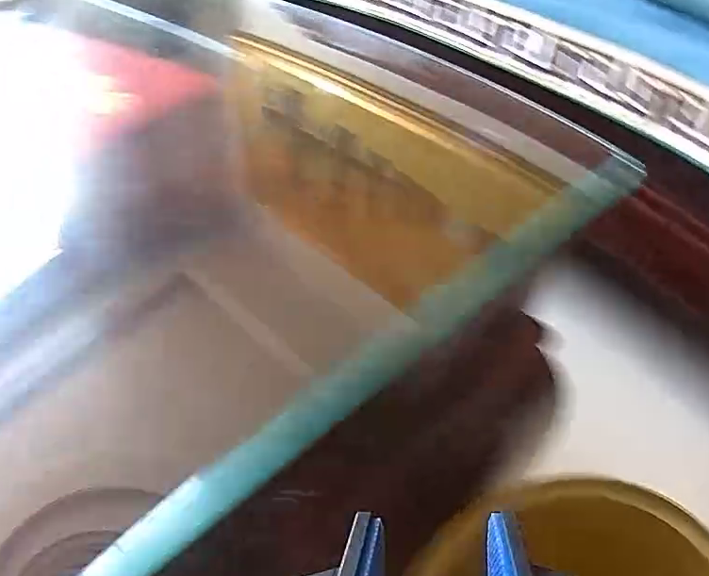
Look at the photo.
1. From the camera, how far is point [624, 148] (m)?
The depth is 0.66 metres.
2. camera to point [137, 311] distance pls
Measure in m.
It's 0.19 metres away.
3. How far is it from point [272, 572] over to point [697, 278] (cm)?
I'd say 64 centimetres.
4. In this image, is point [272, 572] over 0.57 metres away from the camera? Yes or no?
no
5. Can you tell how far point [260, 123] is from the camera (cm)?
27 centimetres or so.
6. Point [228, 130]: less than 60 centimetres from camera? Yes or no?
yes
